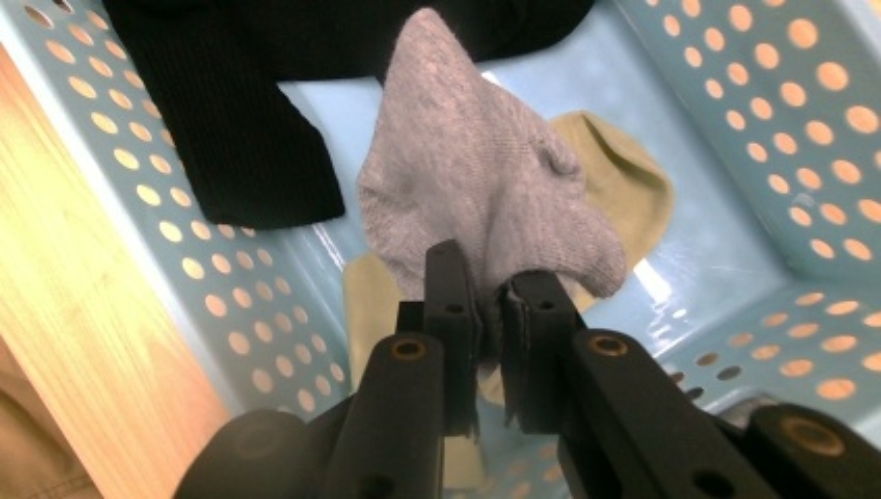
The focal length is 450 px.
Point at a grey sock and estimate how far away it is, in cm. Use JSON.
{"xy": [489, 188], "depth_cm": 10.4}
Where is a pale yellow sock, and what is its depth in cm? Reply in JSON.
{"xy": [611, 177], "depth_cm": 19.5}
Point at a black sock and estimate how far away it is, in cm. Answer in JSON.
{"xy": [227, 115], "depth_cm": 19.7}
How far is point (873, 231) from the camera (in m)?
0.15
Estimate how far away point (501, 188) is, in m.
0.11
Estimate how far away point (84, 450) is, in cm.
24.0
